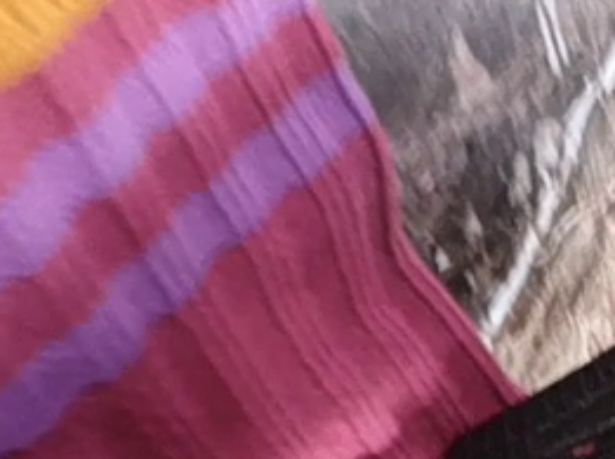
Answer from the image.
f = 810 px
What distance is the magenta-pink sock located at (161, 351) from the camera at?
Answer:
11 cm
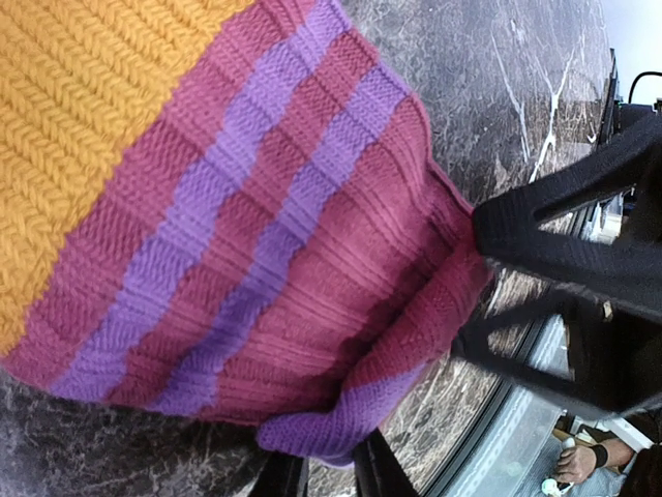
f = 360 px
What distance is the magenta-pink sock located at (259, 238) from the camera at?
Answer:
6 cm
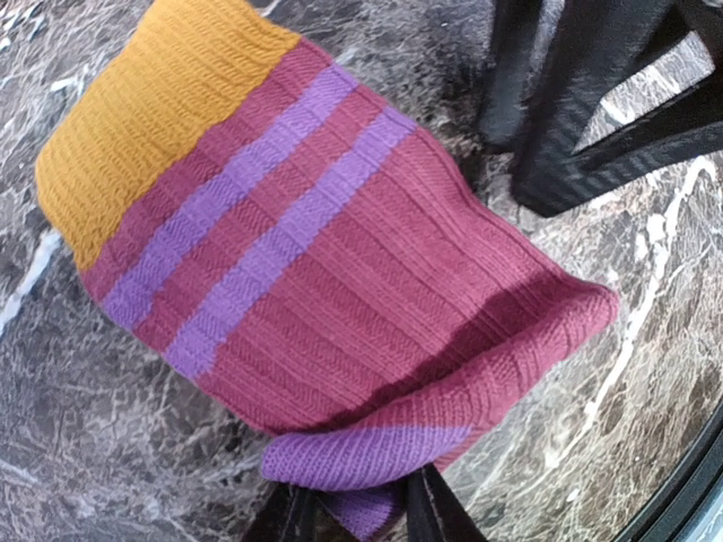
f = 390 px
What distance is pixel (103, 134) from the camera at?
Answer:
8 cm
